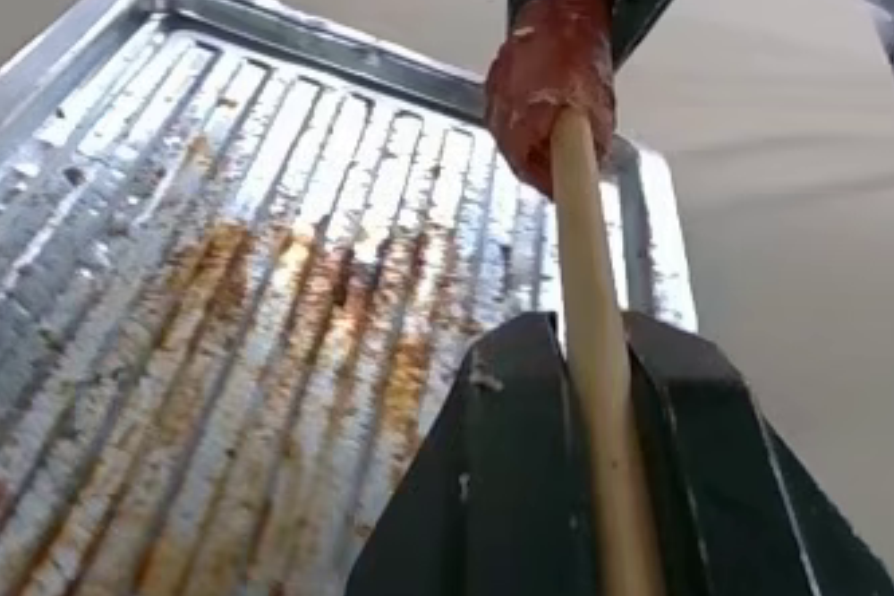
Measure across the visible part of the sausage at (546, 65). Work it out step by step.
Real size ≈ 1.7 cm
Edge pixels: (492, 65), (613, 67)
Size in pixels = √((613 - 492)² + (67 - 65)²) = 121 px
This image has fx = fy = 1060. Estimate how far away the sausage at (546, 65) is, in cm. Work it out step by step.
Depth = focal length · real size / size in pixels = 1060 · 1.7 / 121 = 14.9 cm
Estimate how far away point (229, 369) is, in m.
0.17
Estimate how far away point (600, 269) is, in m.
0.10
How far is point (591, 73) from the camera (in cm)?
14.1
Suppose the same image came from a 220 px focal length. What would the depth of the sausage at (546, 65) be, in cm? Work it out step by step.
Depth = focal length · real size / size in pixels = 220 · 1.7 / 121 = 3.1 cm
